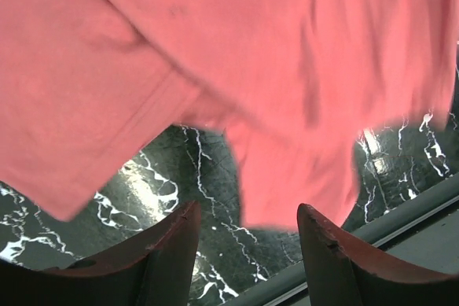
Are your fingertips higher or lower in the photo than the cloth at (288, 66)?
Lower
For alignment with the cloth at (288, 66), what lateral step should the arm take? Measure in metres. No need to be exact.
Right by 0.03 m
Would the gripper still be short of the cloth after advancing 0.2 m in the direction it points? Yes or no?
No
